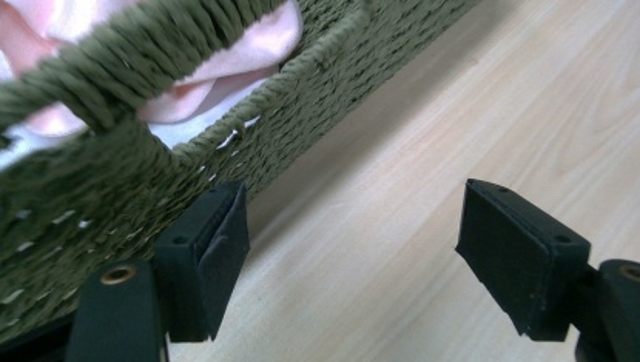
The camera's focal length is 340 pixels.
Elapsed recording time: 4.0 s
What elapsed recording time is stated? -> The stated elapsed recording time is 4.0 seconds.
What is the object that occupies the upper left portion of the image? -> It is a woven basket.
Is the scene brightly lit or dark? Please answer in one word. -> Bright
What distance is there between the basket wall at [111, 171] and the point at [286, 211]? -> I get 3.8 inches.
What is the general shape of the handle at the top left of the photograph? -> The handle is a thick, rounded bar with a twisted, rope-like form.
